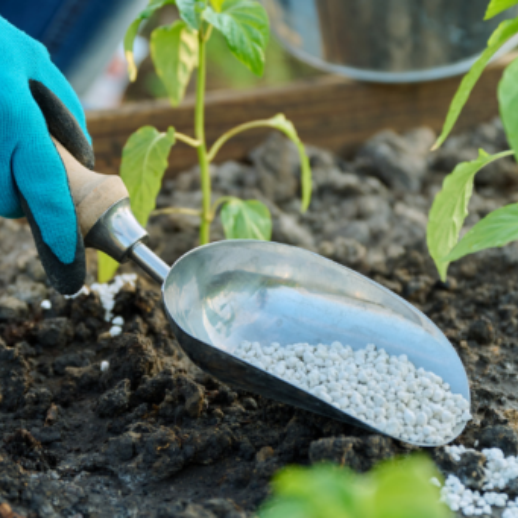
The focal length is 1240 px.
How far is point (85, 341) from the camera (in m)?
0.738
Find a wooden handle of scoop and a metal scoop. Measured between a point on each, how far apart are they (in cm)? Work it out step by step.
Wooden handle of scoop: at (90, 190), depth ≈ 64.5 cm
Metal scoop: at (263, 303), depth ≈ 70.0 cm
Difference across the image ≈ 11.0 cm
Depth difference = 70.0 - 64.5 = 5.5 cm
Distance = √(difference across the image² + depth difference²) = √(11.0² + 5.5²) = 12.3 cm
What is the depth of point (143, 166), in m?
0.728
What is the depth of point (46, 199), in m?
0.640
